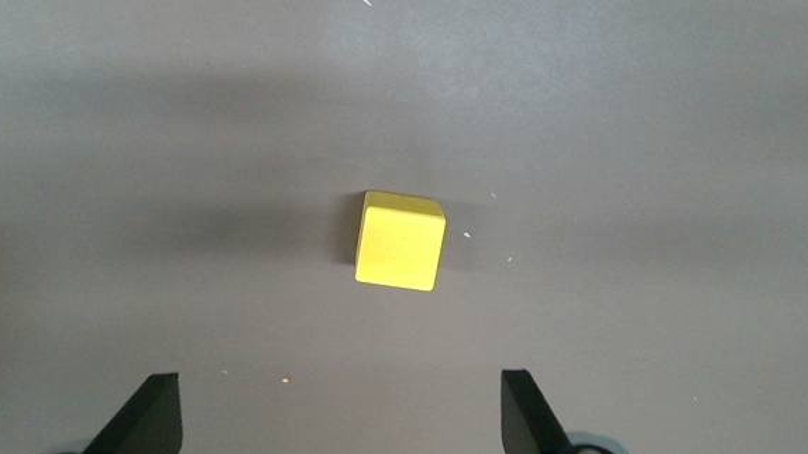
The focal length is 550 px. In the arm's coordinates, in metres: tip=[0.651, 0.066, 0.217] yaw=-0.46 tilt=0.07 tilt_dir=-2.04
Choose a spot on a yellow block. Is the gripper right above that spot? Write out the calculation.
Yellow block: pixel (401, 243)
Where the gripper would land: (358, 210)
Offset right in the image ≈ 0.027 m
Offset up in the image ≈ -0.009 m
Image right, in the arm's axes = (cos(yaw), sin(yaw)) = (cos(-0.46), sin(-0.46)) = (0.896, -0.444)
Image up, in the arm's axes = (-sin(yaw), cos(yaw)) = (0.444, 0.896)
Move = offset right × image right + offset up × image up = 0.027 × (0.896, -0.444) + (-0.009) × (0.444, 0.896) = (0.020, -0.020) m
New position = tip + move = (0.651, 0.066) + (0.020, -0.020) = (0.671, 0.046) m
Distance to move = √(0.020² + (-0.020)²) = 0.028 m
Lined up (within 0.02 m)? 0.028 ≥ 0.02, so no
